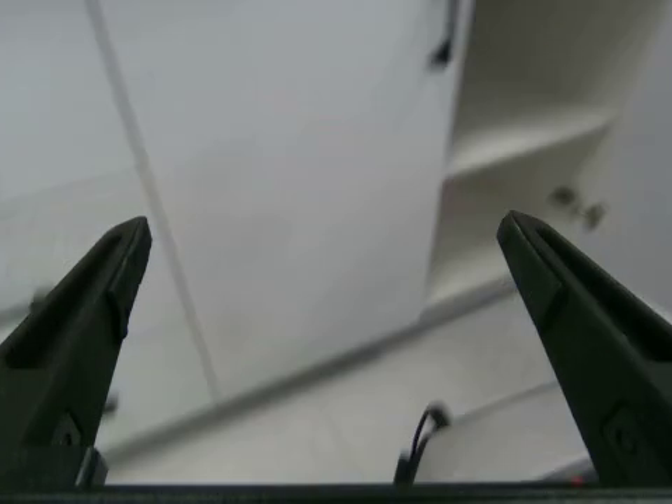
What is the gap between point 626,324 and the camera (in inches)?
3.83

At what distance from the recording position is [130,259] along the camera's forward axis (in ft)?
0.366

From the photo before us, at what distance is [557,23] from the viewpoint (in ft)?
2.797

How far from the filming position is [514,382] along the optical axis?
896mm

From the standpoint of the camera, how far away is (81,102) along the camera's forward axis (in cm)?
40.0

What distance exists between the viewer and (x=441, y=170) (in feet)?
2.197

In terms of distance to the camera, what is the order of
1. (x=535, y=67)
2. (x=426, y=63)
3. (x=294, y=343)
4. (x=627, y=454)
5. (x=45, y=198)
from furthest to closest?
(x=535, y=67) > (x=294, y=343) > (x=426, y=63) > (x=45, y=198) > (x=627, y=454)

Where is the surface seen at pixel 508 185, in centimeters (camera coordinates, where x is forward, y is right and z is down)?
(105.1, 37.9, -14.7)

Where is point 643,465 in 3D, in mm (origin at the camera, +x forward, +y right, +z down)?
(82, 52, 37)

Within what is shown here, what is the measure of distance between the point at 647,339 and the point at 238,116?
0.449 metres

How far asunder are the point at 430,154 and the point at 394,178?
6.1 centimetres

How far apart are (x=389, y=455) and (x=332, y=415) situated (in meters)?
0.120

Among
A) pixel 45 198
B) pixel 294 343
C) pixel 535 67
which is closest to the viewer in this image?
pixel 45 198

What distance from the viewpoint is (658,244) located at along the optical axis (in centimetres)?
84.5

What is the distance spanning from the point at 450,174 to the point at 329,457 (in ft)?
1.661

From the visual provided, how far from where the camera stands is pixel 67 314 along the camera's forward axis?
0.296 feet

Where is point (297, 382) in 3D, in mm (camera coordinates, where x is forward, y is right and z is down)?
(874, -75, 251)

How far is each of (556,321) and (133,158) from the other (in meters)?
0.439

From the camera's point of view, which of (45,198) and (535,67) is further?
(535,67)

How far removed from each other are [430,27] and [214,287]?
407 mm

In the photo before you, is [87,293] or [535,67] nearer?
[87,293]

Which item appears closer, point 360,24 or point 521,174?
point 360,24

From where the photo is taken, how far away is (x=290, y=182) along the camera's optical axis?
0.558m
